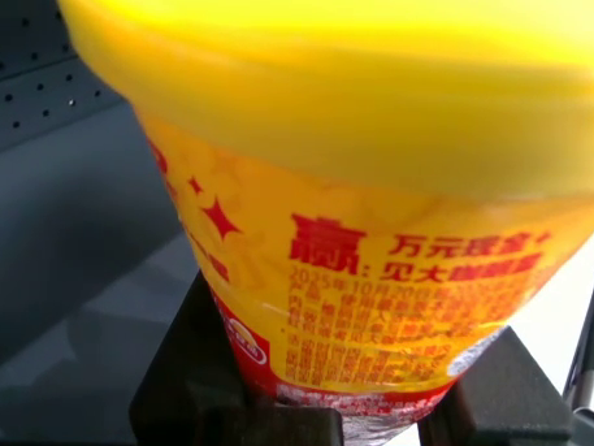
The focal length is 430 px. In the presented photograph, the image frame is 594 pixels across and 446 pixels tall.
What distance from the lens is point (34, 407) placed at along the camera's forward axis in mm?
216

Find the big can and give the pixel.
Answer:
[395,237]

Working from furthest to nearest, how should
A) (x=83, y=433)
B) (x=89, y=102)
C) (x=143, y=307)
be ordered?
(x=89, y=102) > (x=143, y=307) > (x=83, y=433)

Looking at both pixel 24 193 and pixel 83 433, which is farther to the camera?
pixel 24 193

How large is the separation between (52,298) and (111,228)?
2.53 inches

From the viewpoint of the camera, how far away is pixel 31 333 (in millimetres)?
239

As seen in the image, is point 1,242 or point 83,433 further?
point 1,242

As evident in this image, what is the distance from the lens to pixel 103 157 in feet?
1.131

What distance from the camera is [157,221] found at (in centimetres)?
31.7

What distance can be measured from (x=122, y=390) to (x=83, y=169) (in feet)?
0.594

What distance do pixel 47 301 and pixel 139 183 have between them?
0.382 ft

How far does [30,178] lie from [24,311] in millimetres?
113

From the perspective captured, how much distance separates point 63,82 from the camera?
1.084 ft

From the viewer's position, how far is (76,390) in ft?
0.741

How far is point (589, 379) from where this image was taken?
39.9 centimetres

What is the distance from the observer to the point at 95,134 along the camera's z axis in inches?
14.18

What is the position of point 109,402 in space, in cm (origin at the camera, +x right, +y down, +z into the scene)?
(-10.1, 9.7, 22.7)

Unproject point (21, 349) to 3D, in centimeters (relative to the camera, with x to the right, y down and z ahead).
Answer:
(-15.2, 7.0, 23.3)
